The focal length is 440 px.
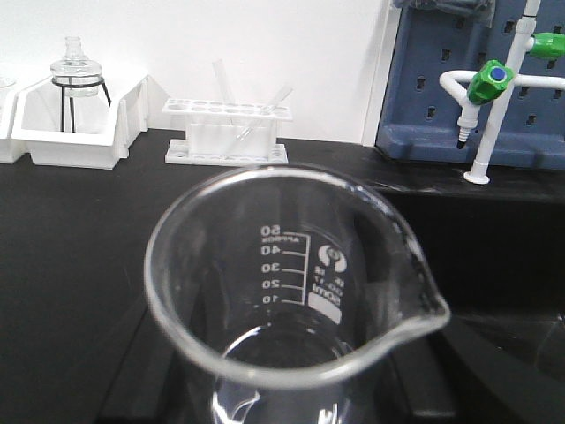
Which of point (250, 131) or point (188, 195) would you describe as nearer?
point (188, 195)

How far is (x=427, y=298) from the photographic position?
0.096m

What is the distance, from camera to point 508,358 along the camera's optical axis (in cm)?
8.3

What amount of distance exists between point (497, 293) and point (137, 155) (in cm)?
72.4

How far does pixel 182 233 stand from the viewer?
109mm

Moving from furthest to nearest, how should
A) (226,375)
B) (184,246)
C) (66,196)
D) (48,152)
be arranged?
1. (48,152)
2. (66,196)
3. (184,246)
4. (226,375)

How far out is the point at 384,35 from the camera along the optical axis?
0.826 metres

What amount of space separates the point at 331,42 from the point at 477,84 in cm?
36.5

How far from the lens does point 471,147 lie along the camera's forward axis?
0.829 m

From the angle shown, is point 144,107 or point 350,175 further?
point 144,107

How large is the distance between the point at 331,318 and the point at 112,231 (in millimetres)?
501

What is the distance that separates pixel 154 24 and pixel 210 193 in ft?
2.618

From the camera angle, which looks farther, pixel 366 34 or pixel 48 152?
pixel 366 34

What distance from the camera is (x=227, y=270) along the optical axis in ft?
0.408

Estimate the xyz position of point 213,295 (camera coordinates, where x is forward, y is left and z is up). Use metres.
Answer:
(0.121, 0.019, -0.027)

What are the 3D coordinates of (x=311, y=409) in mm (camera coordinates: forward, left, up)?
(83, -5, -40)

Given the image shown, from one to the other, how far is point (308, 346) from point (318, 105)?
80.4 centimetres

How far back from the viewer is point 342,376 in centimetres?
8.3

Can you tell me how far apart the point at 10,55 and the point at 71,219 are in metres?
0.452

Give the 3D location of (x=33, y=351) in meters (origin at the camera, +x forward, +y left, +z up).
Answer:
(0.393, 0.223, -0.137)

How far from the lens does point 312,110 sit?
900 mm

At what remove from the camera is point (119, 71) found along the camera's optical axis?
849 mm

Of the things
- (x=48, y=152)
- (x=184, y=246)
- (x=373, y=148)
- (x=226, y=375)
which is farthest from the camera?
(x=373, y=148)
